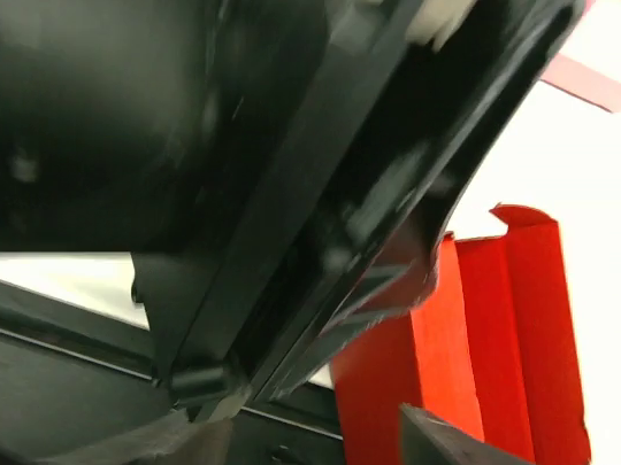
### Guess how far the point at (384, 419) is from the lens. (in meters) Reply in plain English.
The range from the camera to the point at (384, 419) is 0.193m.

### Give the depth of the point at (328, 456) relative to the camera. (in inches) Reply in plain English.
In camera coordinates, the point at (328, 456) has a depth of 9.1in.

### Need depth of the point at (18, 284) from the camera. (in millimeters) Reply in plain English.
From where the picture was taken, the point at (18, 284) is about 186mm away.

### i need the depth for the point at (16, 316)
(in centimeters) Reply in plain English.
From where the picture was taken, the point at (16, 316) is about 18.4cm away.

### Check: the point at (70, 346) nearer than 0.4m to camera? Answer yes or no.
yes

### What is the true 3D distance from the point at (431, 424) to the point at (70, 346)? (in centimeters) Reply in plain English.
The point at (431, 424) and the point at (70, 346) are 15.8cm apart.

